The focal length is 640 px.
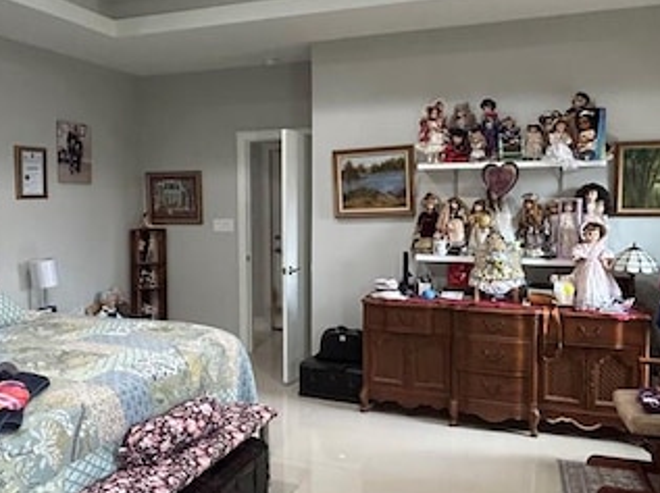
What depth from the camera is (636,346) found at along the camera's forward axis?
3958 mm

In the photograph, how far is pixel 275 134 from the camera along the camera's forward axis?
223 inches

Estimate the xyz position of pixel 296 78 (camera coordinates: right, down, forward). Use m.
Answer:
(-0.31, -1.49, 5.66)

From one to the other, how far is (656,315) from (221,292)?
356 cm

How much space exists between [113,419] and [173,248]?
3.67 metres

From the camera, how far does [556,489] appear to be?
343 cm

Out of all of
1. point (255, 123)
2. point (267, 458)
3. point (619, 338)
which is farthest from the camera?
point (255, 123)

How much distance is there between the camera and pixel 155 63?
5.53 m

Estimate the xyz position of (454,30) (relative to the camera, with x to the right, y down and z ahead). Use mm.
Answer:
(874, -1544, 4649)

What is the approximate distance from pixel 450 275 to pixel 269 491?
2.04 meters

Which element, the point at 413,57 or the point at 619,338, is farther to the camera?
the point at 413,57

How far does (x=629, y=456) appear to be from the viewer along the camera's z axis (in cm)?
390

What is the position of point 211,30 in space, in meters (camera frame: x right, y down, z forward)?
(-0.84, -1.52, 4.46)

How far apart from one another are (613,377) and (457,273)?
3.81 feet

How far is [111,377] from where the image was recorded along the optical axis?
278 cm

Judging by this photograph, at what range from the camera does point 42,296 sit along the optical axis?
16.2 ft

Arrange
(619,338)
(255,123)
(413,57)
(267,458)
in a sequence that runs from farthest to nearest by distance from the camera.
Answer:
(255,123) > (413,57) > (619,338) > (267,458)

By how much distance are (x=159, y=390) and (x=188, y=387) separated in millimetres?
249

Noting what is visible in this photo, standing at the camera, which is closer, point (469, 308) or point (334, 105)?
point (469, 308)

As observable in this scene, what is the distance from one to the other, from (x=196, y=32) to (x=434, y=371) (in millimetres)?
2880

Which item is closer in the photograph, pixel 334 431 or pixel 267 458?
pixel 267 458

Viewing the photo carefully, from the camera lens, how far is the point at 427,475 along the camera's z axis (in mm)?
3579

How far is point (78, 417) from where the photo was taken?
7.93 ft
